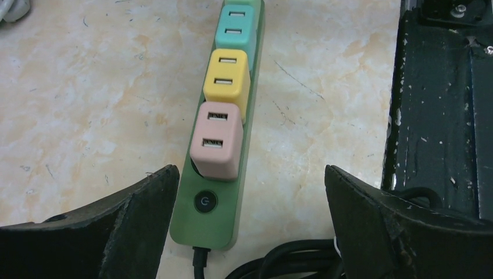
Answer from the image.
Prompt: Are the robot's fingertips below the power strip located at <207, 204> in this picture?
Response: nope

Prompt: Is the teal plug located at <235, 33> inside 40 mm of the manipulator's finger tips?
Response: nope

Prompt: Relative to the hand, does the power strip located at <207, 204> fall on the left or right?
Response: left

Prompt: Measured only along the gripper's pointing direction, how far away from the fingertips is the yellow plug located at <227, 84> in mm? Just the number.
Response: 52

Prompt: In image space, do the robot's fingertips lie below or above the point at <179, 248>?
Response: above

